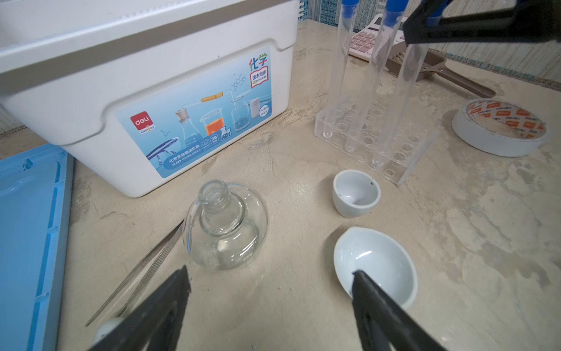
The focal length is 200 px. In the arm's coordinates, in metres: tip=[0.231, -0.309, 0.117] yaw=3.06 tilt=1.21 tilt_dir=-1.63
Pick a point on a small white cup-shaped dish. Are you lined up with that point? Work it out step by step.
Small white cup-shaped dish: pixel (357, 192)
Spot straight below the gripper: (277, 318)
Error right in the image ≈ 0.096 m
Error up in the image ≈ 0.104 m
Image right, in the arm's axes = (cos(yaw), sin(yaw)) = (cos(3.06), sin(3.06)) = (-0.997, 0.082)
Image up, in the arm's axes = (-sin(yaw), cos(yaw)) = (-0.082, -0.997)
Move = error right * image right + error up * image up = 0.096 * (-0.997, 0.082) + 0.104 * (-0.082, -0.997) = (-0.104, -0.096) m
Goal = tip + move = (0.231, -0.309) + (-0.104, -0.096) = (0.127, -0.405) m
Distance to move = sqrt((-0.104)^2 + (-0.096)^2) = 0.142 m
Lined up (within 0.02 m)? 0.142 >= 0.02, so no
